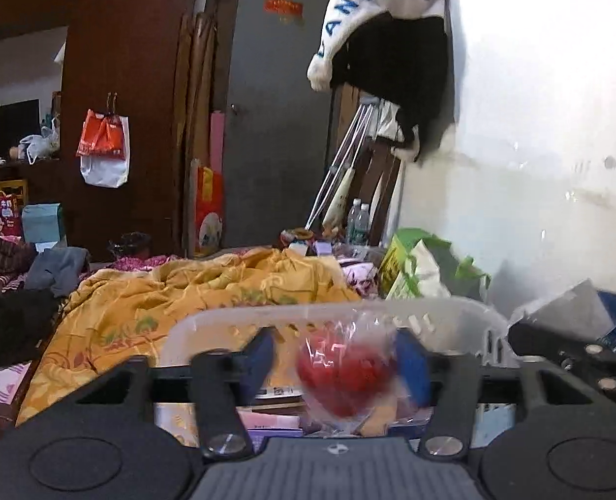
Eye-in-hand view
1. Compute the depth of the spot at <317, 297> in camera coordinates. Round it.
104 cm
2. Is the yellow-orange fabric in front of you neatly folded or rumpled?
It is rumpled and loosely spread out.
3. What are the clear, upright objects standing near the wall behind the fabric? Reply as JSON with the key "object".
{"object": "plastic bottles"}
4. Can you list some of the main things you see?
A plastic bin, yellow-orange fabric, bags, bottles, a grey door, hanging clothes and a white wall.
